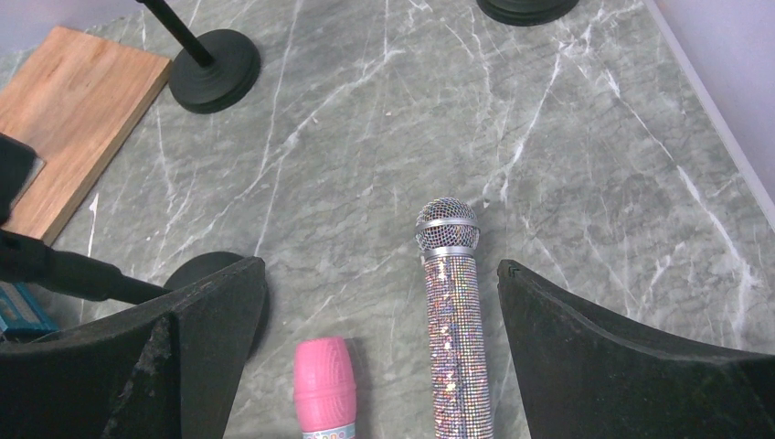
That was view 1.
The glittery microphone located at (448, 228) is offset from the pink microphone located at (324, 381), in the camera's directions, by 9 centimeters right, 11 centimeters up and 1 centimeter forward.
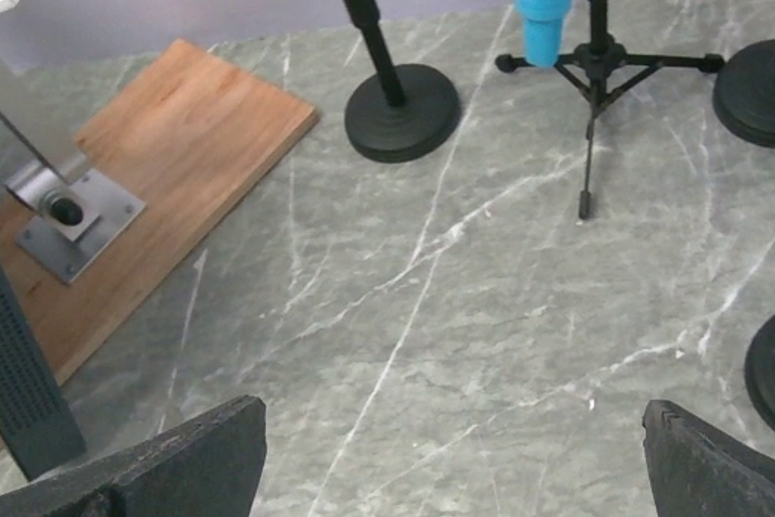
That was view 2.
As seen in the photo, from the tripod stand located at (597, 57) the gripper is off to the left.
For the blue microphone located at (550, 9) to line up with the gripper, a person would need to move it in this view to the left.
